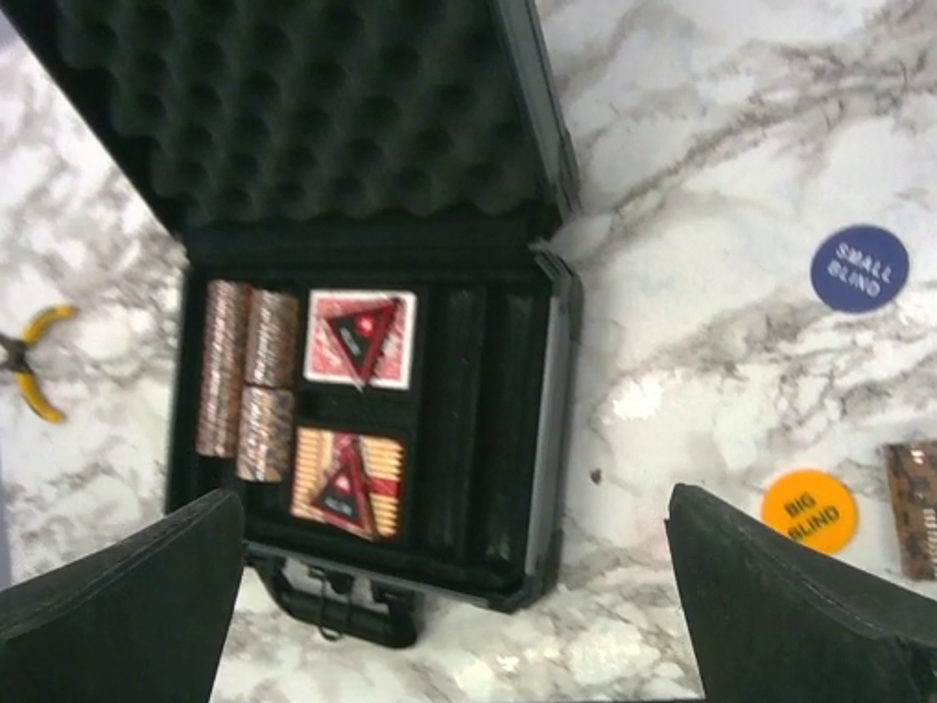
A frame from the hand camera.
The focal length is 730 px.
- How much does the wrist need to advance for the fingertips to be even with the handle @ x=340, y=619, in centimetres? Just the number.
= 14.2
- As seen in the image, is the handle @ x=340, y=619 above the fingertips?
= no
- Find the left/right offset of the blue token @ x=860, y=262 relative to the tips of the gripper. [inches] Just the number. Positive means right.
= 8.3
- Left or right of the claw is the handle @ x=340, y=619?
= left
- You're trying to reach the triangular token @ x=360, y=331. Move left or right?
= left
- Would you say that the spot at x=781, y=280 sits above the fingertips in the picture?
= yes
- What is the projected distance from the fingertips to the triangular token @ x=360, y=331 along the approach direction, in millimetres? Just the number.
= 287
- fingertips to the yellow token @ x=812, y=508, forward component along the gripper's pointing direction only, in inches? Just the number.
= 5.3
